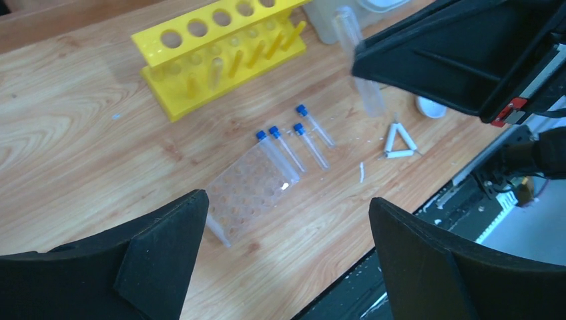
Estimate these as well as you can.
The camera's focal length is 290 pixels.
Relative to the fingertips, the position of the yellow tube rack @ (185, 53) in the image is higher.
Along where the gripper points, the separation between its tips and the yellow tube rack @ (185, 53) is 0.209 meters.
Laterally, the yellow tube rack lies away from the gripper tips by 0.115 meters left.
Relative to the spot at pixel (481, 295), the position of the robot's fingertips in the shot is higher.
